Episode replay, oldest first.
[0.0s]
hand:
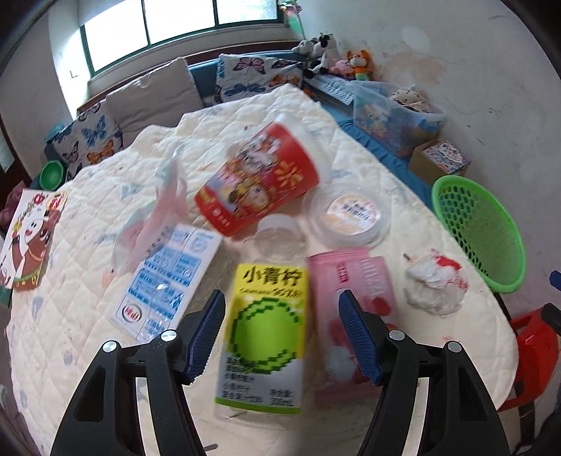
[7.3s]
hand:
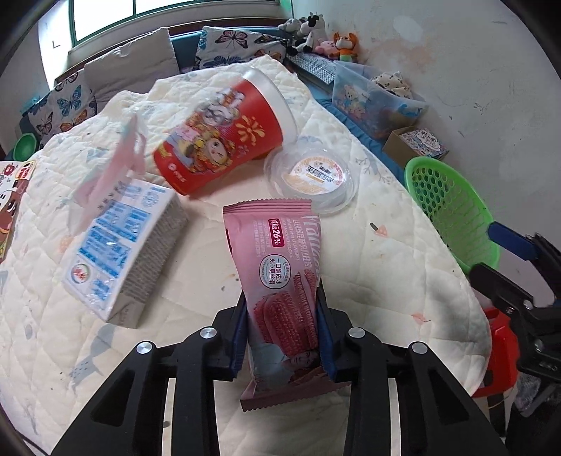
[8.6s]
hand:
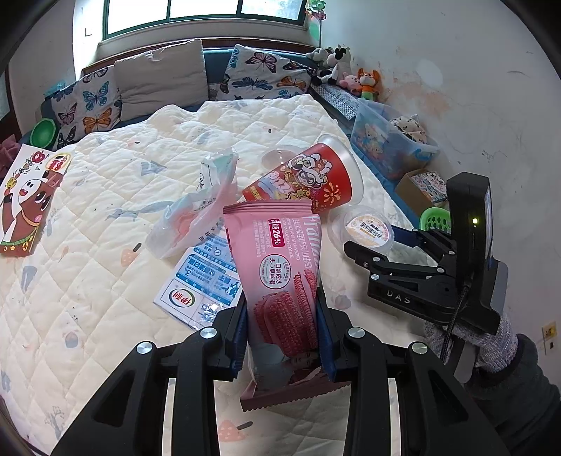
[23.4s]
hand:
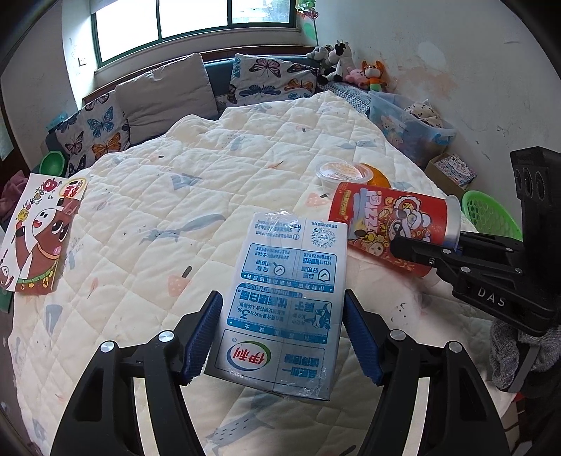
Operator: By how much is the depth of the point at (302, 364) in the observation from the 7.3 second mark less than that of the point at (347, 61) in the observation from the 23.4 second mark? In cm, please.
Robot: 96.6cm
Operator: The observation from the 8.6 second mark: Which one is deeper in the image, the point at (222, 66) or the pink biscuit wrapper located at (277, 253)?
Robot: The point at (222, 66)
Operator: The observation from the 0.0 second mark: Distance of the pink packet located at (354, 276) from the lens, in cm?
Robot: 16.3cm
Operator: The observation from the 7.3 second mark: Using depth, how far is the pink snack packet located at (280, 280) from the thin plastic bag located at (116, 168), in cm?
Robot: 14.9cm
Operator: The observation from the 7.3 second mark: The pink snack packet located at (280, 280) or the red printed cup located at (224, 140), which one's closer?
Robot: The pink snack packet
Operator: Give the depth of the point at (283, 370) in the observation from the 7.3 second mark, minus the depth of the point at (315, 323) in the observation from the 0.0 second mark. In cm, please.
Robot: -6.3cm
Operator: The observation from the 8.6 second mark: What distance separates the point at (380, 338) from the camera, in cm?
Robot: 19.8cm
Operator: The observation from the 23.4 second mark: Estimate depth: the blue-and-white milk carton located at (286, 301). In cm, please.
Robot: 10.8cm
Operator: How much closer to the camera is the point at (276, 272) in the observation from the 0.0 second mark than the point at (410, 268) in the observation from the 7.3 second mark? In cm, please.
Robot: 3.4cm
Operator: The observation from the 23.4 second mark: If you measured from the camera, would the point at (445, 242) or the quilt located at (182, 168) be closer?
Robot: The point at (445, 242)
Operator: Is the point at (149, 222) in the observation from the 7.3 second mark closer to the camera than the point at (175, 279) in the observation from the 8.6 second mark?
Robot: Yes
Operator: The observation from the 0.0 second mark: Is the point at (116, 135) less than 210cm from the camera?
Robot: Yes
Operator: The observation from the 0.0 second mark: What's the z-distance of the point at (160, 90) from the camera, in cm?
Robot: 94.4cm
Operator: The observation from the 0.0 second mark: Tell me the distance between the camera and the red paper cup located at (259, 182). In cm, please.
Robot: 17.2cm
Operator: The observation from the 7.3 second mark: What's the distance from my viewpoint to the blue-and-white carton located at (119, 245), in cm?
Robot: 11.8cm
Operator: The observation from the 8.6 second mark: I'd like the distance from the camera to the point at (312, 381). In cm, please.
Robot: 9.8cm
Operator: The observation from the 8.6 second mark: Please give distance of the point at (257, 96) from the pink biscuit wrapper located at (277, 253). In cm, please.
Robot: 136.2cm
